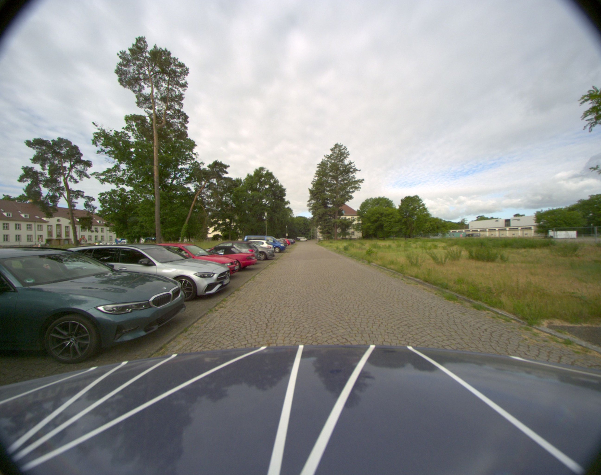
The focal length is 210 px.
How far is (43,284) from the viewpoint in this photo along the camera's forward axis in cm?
398

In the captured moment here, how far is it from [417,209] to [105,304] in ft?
186

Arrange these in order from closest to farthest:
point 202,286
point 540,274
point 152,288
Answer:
1. point 152,288
2. point 202,286
3. point 540,274

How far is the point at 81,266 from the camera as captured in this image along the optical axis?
4050mm

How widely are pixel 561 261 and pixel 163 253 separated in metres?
16.9

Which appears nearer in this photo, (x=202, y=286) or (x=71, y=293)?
(x=71, y=293)

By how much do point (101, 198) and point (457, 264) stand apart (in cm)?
8189

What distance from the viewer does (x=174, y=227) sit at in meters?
45.6

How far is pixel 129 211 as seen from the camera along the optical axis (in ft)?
210

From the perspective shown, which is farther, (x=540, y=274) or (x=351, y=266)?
(x=351, y=266)

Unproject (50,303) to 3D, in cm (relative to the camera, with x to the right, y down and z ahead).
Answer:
(-331, 83, 278)

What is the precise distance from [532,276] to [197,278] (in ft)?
35.3

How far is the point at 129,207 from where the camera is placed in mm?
61006

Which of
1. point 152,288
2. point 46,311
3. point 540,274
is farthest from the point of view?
point 540,274

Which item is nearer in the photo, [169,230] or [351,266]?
[351,266]

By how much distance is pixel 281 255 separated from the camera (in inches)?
840

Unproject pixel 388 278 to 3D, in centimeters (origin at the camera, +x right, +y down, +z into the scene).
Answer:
(339, 152, 822)

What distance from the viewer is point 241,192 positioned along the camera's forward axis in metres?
58.7

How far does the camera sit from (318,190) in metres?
62.5

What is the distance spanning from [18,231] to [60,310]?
114418 millimetres

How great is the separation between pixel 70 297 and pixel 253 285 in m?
5.19

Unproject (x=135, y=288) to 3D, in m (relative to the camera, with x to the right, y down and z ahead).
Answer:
(-2.90, 0.85, 3.69)

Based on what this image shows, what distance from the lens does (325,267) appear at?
11032 millimetres
